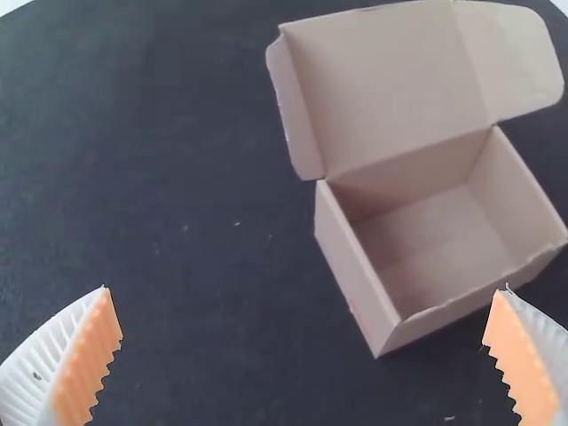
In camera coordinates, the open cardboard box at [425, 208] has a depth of forty-six centimetres.
